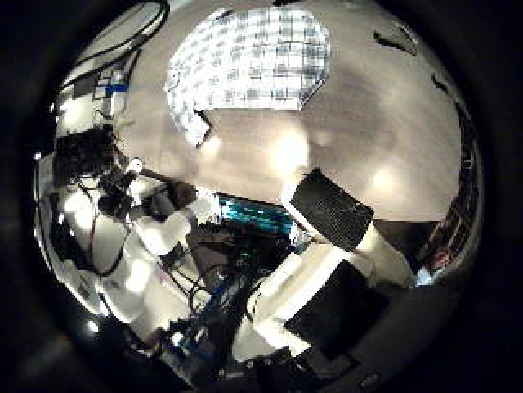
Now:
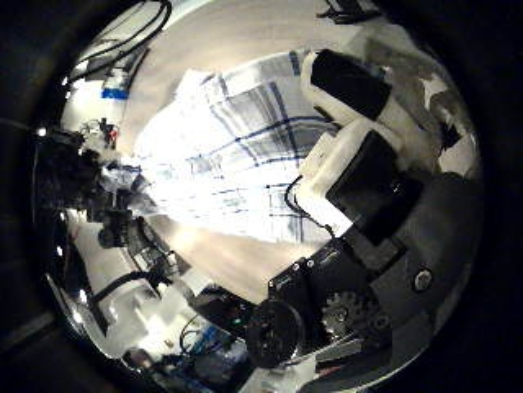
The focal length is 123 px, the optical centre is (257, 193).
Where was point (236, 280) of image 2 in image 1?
[229, 172]
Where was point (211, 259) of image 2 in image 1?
[209, 160]
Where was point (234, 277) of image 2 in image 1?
[228, 168]
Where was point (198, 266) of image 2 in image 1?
[199, 180]
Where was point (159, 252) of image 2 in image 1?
hidden
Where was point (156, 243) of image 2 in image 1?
hidden
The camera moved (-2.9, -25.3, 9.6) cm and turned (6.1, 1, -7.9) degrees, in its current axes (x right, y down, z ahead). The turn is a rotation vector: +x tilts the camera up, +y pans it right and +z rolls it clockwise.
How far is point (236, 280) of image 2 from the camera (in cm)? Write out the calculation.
Same point in image 1: (229, 172)
Lens distortion: too large to triangulate
Depth by eye ≈ 26.6 cm
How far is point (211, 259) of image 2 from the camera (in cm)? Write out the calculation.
Same point in image 1: (209, 160)
Lens distortion: too large to triangulate
Depth by eye ≈ 28.1 cm
